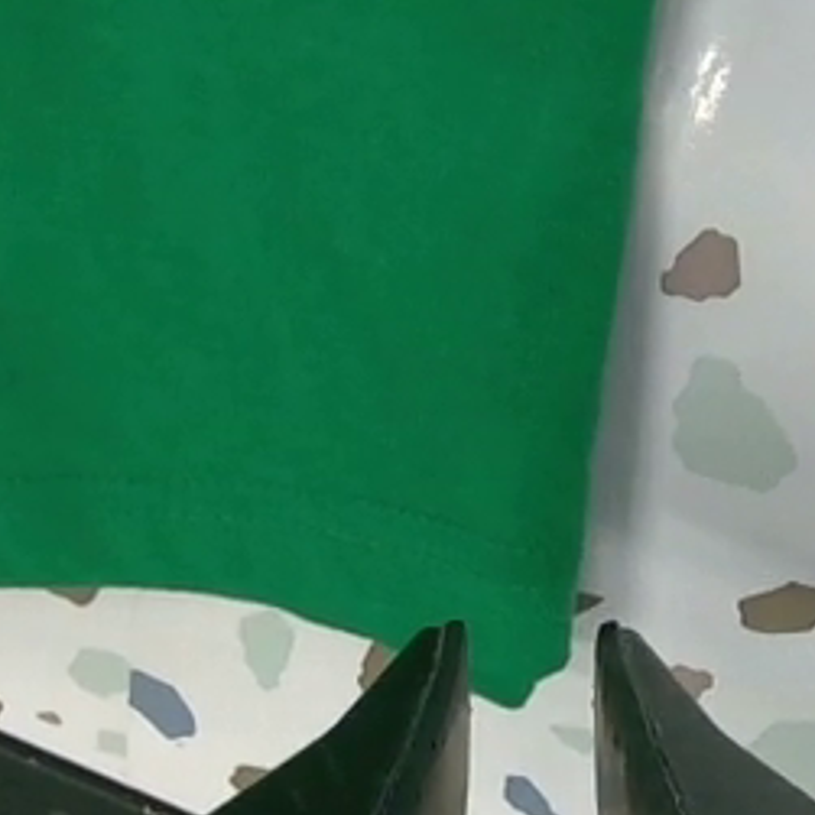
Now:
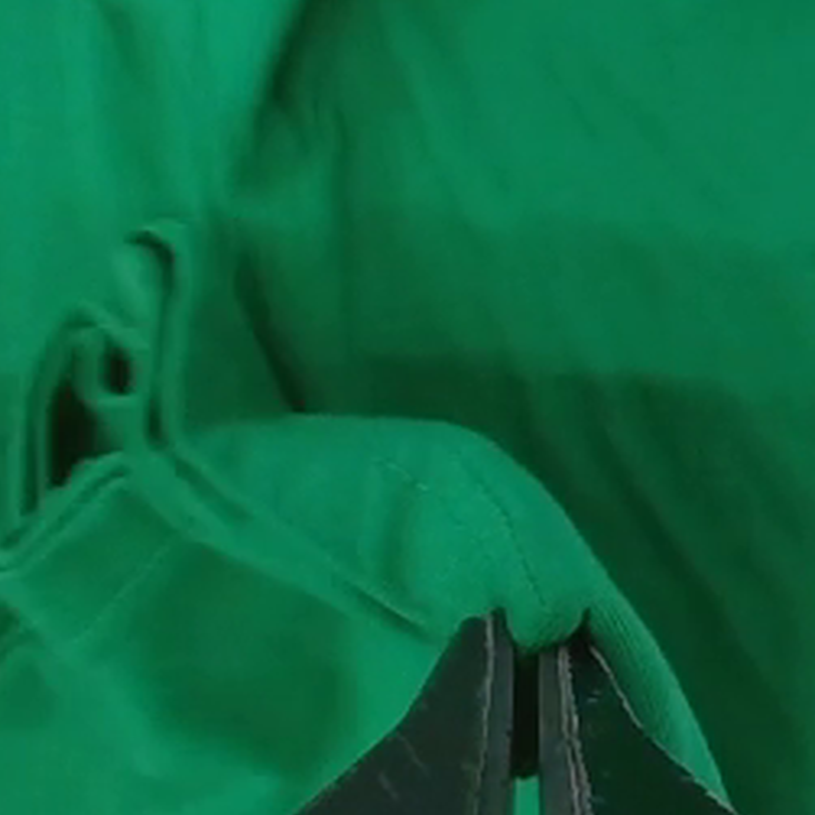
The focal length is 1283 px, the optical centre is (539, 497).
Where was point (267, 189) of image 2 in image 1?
out of view
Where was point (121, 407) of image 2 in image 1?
out of view
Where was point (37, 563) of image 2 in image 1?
out of view
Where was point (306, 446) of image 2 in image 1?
out of view
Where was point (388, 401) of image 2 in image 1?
out of view
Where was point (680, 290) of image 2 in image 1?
out of view
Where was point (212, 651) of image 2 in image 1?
out of view
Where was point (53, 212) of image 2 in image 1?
out of view
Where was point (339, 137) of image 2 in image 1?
out of view
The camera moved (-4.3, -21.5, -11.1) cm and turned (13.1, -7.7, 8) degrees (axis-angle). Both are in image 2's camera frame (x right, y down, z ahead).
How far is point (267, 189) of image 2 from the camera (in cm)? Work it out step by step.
Match in image 1: out of view, so can't triangulate
Depth ≈ 20.6 cm
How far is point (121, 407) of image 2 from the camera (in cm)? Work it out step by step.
Match in image 1: out of view, so can't triangulate
Depth ≈ 19.0 cm
